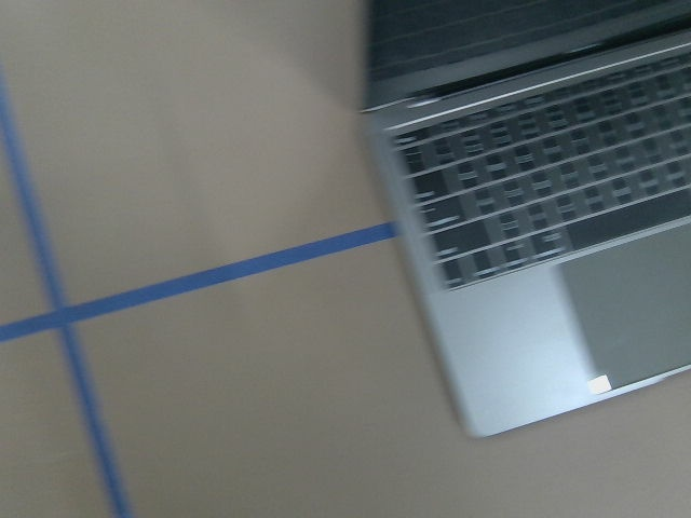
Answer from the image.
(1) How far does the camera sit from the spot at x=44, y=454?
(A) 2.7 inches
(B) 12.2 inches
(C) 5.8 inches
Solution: (B) 12.2 inches
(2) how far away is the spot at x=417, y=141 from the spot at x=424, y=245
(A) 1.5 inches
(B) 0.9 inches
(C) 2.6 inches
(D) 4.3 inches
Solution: (C) 2.6 inches
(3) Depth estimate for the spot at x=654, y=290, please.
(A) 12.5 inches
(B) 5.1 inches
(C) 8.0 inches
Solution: (A) 12.5 inches
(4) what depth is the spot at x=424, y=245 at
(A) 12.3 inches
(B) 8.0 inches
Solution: (A) 12.3 inches
